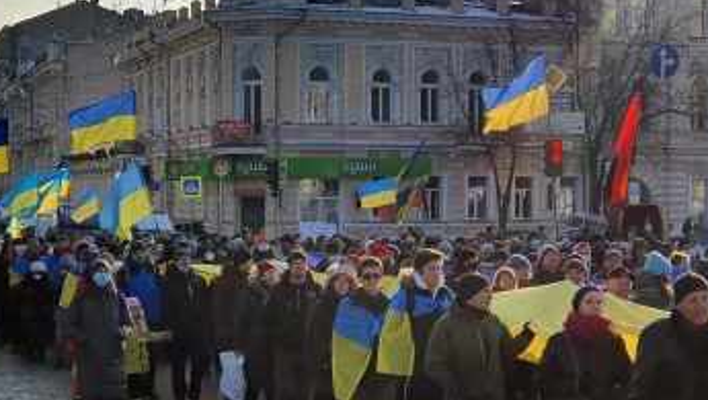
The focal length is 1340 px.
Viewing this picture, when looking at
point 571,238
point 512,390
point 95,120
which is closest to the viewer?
point 512,390

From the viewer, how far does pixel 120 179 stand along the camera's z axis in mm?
21398

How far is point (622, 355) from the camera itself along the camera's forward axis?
324 inches

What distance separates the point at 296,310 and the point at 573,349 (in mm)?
4442

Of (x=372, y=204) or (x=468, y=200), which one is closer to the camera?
(x=372, y=204)

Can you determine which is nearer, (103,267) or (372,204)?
(103,267)

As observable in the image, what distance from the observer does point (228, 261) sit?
14.7m

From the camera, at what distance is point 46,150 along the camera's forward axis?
262 ft

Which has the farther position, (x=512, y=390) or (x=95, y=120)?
(x=95, y=120)

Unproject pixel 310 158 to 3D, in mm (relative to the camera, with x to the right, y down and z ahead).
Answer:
(-1470, -1410, 46315)

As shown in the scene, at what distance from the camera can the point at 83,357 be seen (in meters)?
11.9

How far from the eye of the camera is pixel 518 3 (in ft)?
165

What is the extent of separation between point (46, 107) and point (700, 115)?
144 ft

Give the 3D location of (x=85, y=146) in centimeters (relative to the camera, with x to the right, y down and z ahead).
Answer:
(-470, -94, 2398)

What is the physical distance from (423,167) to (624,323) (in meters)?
35.4

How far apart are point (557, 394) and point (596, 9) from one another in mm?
42790

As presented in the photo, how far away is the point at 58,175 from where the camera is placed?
2854 cm

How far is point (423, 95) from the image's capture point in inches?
1895

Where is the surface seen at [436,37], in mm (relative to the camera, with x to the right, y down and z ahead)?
(2927, -5796, 47865)

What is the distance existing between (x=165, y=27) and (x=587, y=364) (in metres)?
48.1

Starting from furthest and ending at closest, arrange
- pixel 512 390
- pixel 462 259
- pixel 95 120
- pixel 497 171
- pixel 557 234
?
pixel 497 171
pixel 557 234
pixel 95 120
pixel 462 259
pixel 512 390

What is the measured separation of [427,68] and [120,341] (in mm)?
36790

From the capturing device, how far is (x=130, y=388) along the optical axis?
15081 mm
